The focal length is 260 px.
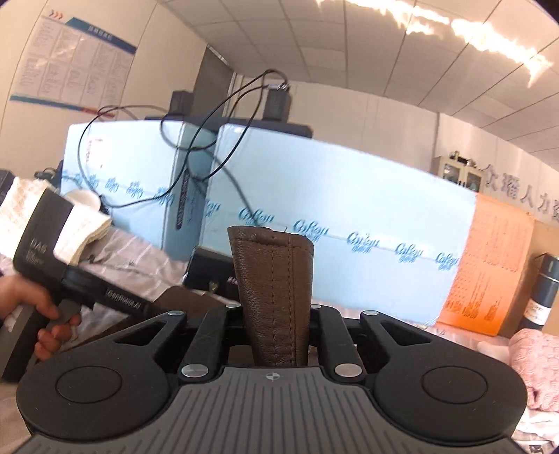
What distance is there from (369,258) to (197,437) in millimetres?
416

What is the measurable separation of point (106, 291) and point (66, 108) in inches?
89.13

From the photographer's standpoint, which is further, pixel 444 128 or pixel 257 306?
pixel 444 128

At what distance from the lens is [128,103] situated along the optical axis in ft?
6.922

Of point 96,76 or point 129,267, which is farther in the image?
point 96,76

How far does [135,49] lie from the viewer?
187.1 cm

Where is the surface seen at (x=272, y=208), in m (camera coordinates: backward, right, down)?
(-0.411, 0.003, -0.039)

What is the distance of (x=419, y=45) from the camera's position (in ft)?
5.976

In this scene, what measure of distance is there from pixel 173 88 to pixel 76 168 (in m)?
2.723

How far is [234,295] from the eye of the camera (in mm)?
401

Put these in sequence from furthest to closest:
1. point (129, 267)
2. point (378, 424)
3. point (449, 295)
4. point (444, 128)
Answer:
point (444, 128), point (449, 295), point (129, 267), point (378, 424)

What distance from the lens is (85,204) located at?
0.486m

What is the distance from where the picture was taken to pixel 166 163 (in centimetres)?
44.0

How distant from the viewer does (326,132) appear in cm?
387.5

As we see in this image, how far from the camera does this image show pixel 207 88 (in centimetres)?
334.4

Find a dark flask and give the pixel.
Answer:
[544,289]

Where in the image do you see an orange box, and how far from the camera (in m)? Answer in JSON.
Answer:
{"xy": [488, 265], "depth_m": 0.410}

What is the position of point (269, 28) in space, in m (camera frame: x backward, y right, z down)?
(-2.327, -0.008, -2.348)

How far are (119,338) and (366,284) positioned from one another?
0.415m
